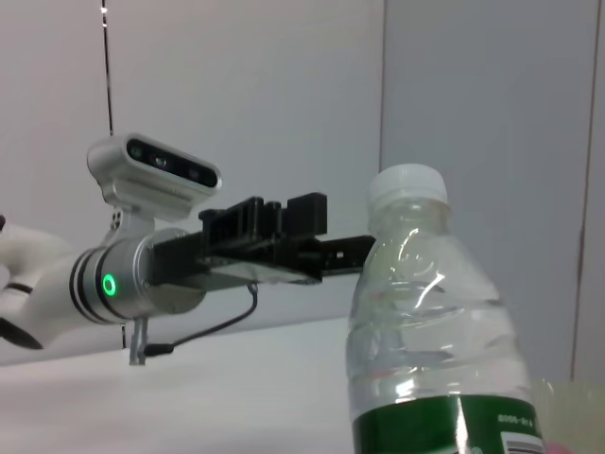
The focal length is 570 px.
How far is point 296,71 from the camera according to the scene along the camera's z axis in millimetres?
831

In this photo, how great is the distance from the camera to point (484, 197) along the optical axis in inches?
27.44

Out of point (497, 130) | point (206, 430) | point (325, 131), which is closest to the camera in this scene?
point (206, 430)

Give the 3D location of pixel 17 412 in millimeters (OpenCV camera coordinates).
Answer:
(-308, 195, 611)

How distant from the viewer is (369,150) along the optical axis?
0.902 meters

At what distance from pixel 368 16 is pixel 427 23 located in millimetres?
118

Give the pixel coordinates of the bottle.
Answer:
[436,330]

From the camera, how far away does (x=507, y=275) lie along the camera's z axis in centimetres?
67.3

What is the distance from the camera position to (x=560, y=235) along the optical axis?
0.595 meters

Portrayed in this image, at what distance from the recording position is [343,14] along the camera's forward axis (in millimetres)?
842

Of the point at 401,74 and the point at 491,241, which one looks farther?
the point at 401,74

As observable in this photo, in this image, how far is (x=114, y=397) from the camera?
0.647 m

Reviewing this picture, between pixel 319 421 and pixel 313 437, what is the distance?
0.105ft

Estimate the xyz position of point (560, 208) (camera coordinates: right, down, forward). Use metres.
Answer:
(0.258, -0.020, 0.593)

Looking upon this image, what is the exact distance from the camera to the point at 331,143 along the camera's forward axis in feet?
2.867

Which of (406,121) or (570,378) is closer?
(570,378)

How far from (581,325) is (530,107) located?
0.234 m

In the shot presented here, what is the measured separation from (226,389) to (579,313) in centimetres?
39.3
